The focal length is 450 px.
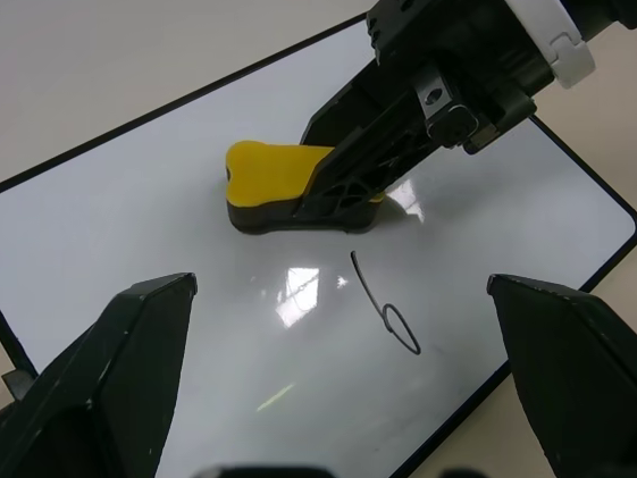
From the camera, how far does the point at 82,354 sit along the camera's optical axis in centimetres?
6.4

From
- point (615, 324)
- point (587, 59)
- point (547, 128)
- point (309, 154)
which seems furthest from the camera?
point (547, 128)

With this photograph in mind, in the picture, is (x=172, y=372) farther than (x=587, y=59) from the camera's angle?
No

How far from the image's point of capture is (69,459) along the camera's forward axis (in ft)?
0.193

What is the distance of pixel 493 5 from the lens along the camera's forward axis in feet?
0.468

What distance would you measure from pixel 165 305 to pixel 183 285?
0.015 meters

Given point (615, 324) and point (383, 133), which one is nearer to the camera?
point (615, 324)

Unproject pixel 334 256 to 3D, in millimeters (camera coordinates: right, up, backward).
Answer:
(7, -8, -220)

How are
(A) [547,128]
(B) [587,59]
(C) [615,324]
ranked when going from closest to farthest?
(C) [615,324], (B) [587,59], (A) [547,128]

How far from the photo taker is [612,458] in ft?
0.220

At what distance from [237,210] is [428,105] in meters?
0.090

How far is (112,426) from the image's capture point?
62 millimetres

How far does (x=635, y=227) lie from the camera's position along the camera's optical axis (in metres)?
0.258

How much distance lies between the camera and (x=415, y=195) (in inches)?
9.55

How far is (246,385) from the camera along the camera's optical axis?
190mm

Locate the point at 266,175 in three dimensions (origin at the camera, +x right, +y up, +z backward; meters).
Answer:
(-0.023, 0.027, -0.195)

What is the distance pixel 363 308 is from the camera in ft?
0.694

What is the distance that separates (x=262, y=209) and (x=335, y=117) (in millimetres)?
50

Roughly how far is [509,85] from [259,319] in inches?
5.38

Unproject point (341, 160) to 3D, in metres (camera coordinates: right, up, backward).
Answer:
(0.009, 0.031, -0.181)

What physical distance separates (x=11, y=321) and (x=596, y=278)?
0.275 m

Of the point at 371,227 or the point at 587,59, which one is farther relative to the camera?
the point at 371,227

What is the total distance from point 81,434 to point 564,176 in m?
0.283
